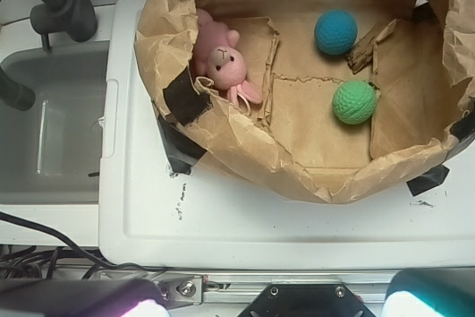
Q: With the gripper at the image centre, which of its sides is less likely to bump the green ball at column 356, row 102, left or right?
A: Left
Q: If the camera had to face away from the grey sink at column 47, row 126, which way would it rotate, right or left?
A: Right
